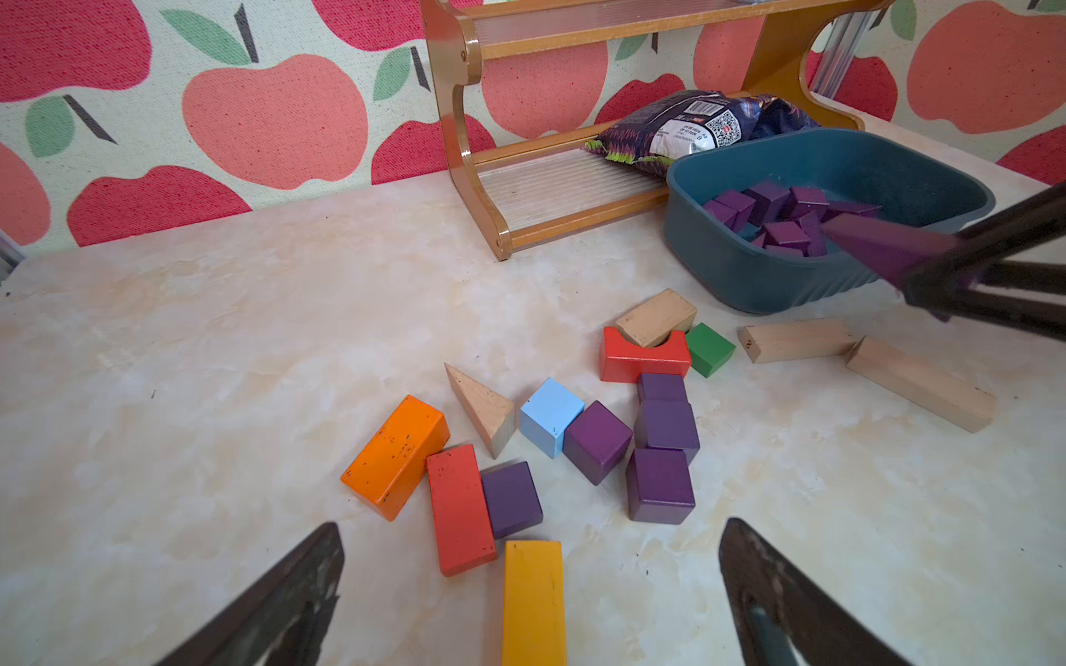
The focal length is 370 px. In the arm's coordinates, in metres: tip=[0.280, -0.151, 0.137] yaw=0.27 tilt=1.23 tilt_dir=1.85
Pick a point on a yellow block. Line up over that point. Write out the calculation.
Yellow block: pixel (534, 602)
Where the gripper would land: (532, 612)
Gap right in the image ≈ 0.001 m
Gap up in the image ≈ 0.004 m
Image right, in the arm's axes = (cos(yaw), sin(yaw)) = (cos(0.27), sin(0.27)) = (0.964, 0.267)
Image up, in the arm's axes = (-sin(yaw), cos(yaw)) = (-0.267, 0.964)
Move = gap right × image right + gap up × image up = 0.001 × (0.964, 0.267) + 0.004 × (-0.267, 0.964) = (0.000, 0.004) m
New position = tip + move = (0.280, -0.151) + (0.000, 0.004) = (0.280, -0.147) m
Distance to move = √(0.000² + 0.004²) = 0.004 m
Lined up before moving (within 0.02 m)? 0.004 < 0.02, so yes
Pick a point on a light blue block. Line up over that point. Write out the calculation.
Light blue block: pixel (553, 405)
Where the gripper would land: (532, 612)
Gap right in the image ≈ 0.015 m
Gap up in the image ≈ 0.098 m
Image right, in the arm's axes = (cos(yaw), sin(yaw)) = (cos(0.27), sin(0.27)) = (0.964, 0.267)
Image up, in the arm's axes = (-sin(yaw), cos(yaw)) = (-0.267, 0.964)
Move = gap right × image right + gap up × image up = 0.015 × (0.964, 0.267) + 0.098 × (-0.267, 0.964) = (-0.012, 0.098) m
New position = tip + move = (0.280, -0.151) + (-0.012, 0.098) = (0.268, -0.053) m
Distance to move = √((-0.012)² + 0.098²) = 0.099 m
Lined up before moving (within 0.02 m)? 0.099 ≥ 0.02, so no
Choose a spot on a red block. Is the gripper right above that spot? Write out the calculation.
Red block: pixel (627, 362)
Where the gripper would land: (532, 612)
Gap right in the image ≈ 0.068 m
Gap up in the image ≈ 0.132 m
Image right, in the arm's axes = (cos(yaw), sin(yaw)) = (cos(0.27), sin(0.27)) = (0.964, 0.267)
Image up, in the arm's axes = (-sin(yaw), cos(yaw)) = (-0.267, 0.964)
Move = gap right × image right + gap up × image up = 0.068 × (0.964, 0.267) + 0.132 × (-0.267, 0.964) = (0.030, 0.145) m
New position = tip + move = (0.280, -0.151) + (0.030, 0.145) = (0.310, -0.006) m
Distance to move = √(0.030² + 0.145²) = 0.148 m
Lined up (within 0.02 m)? 0.148 ≥ 0.02, so no
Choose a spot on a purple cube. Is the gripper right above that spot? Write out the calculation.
Purple cube: pixel (660, 493)
Where the gripper would land: (532, 612)
Gap right in the image ≈ 0.069 m
Gap up in the image ≈ 0.046 m
Image right, in the arm's axes = (cos(yaw), sin(yaw)) = (cos(0.27), sin(0.27)) = (0.964, 0.267)
Image up, in the arm's axes = (-sin(yaw), cos(yaw)) = (-0.267, 0.964)
Move = gap right × image right + gap up × image up = 0.069 × (0.964, 0.267) + 0.046 × (-0.267, 0.964) = (0.054, 0.063) m
New position = tip + move = (0.280, -0.151) + (0.054, 0.063) = (0.334, -0.088) m
Distance to move = √(0.054² + 0.063²) = 0.083 m
Lined up (within 0.02 m)? 0.083 ≥ 0.02, so no
